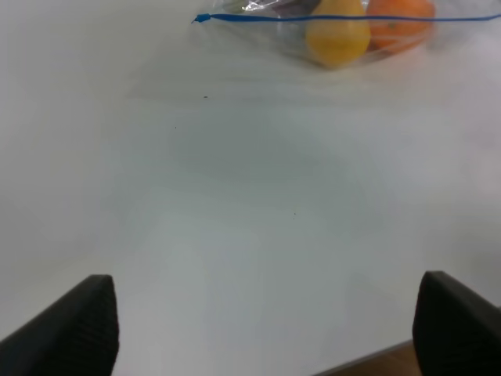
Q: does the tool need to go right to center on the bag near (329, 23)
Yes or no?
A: Yes.
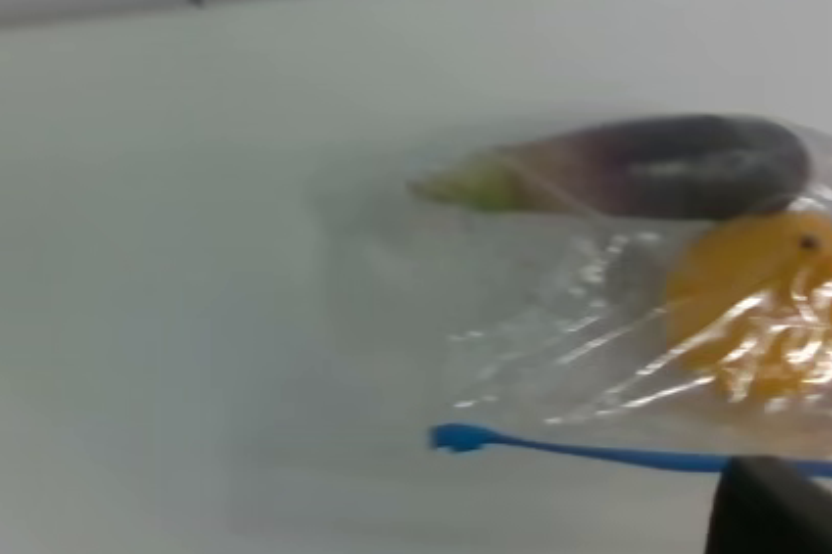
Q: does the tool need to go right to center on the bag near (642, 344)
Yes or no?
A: Yes.
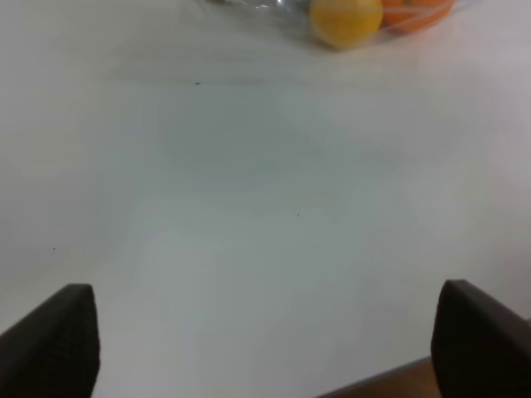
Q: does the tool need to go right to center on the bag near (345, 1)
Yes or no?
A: Yes.
